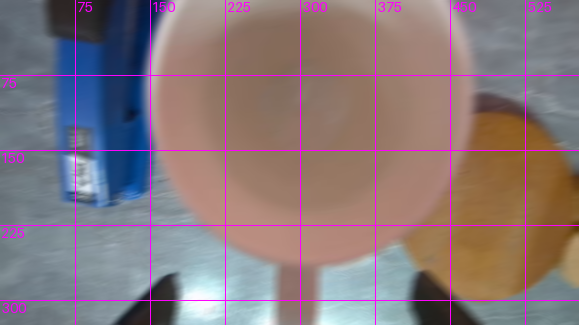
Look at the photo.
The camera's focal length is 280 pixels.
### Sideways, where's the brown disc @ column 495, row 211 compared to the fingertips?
Right 12.4 cm

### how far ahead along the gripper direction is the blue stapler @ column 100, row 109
6.7 cm

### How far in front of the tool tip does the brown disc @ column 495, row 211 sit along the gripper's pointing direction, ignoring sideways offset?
6.8 cm

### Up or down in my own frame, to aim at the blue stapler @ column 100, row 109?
Up

